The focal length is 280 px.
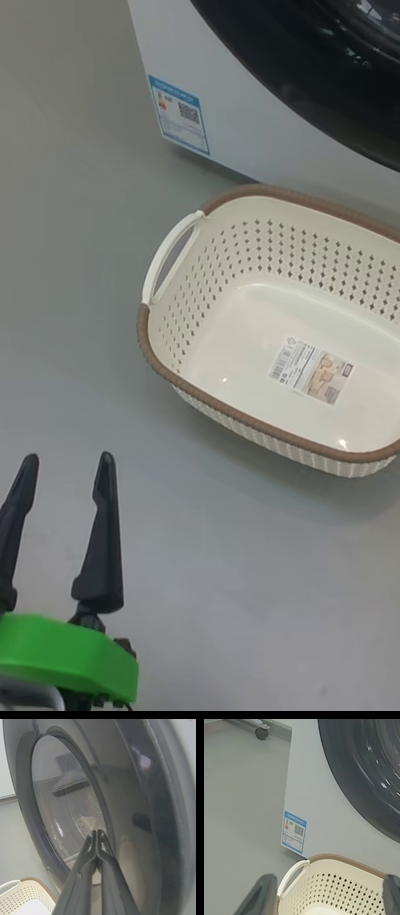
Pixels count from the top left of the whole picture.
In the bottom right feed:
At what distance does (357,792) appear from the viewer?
0.516 meters

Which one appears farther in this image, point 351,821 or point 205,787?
point 205,787

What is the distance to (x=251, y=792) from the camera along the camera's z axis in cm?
104.9

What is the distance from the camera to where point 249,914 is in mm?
83

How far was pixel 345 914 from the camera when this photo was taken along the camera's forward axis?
24.43 inches

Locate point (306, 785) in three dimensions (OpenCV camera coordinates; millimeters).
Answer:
(11, -69, 624)

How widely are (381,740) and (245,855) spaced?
47.1 cm

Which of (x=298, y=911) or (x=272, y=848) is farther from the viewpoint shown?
(x=272, y=848)

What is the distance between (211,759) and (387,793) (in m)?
0.928

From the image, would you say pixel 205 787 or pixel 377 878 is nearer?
pixel 377 878

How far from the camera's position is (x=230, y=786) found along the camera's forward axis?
3.494 feet

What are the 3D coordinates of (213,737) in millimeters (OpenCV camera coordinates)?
(-428, -381, 1427)

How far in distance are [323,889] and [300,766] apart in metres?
0.280

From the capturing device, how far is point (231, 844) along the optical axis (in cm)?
80.5

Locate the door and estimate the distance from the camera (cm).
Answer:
(364,787), 50.7 cm

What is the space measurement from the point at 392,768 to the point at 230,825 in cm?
54.6

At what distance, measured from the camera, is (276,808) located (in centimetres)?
97.8

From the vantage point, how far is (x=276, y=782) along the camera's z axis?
1132 mm
